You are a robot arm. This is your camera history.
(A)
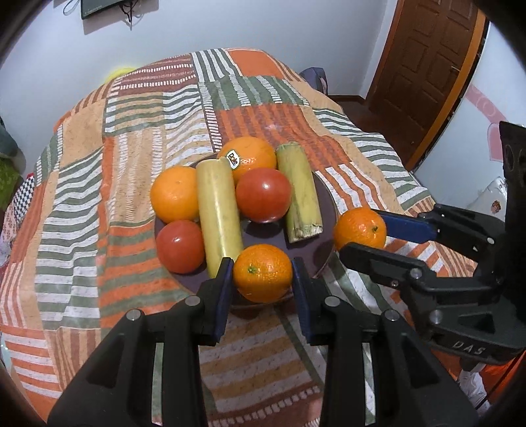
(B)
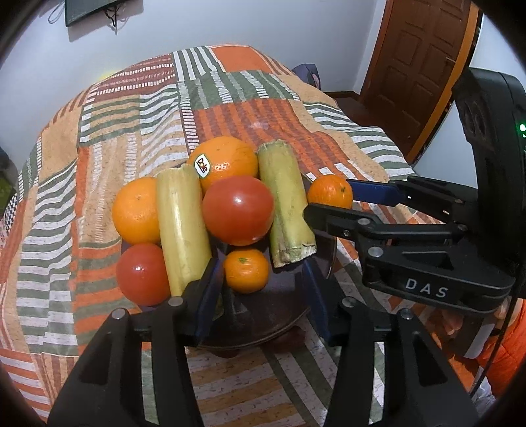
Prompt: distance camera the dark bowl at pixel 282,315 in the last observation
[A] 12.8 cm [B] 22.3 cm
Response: [A] 12.8 cm

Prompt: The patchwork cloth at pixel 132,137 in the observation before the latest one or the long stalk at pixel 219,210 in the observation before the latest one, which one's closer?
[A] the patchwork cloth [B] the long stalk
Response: [B] the long stalk

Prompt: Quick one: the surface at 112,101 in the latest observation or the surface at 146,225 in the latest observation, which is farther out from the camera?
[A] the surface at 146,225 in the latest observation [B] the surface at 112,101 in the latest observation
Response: [B] the surface at 112,101 in the latest observation

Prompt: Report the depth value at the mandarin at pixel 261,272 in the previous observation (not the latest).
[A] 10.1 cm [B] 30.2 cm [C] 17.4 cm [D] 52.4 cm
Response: [A] 10.1 cm

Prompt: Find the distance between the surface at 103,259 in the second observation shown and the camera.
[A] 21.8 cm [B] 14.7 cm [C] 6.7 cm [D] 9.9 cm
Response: [B] 14.7 cm

